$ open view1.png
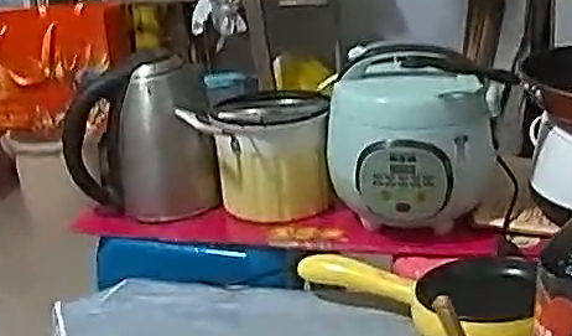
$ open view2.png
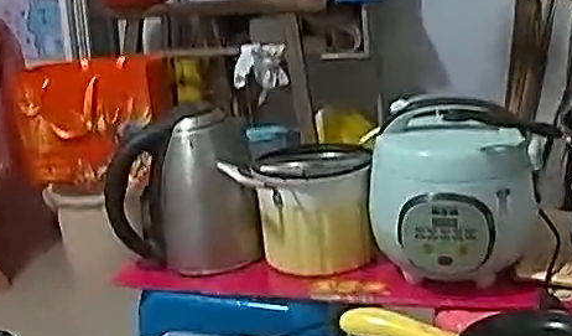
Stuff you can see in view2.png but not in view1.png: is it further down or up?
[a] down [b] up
b
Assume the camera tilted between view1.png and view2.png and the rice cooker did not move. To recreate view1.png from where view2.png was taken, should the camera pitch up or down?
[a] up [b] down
b
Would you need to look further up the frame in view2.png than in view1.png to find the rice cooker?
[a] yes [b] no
b
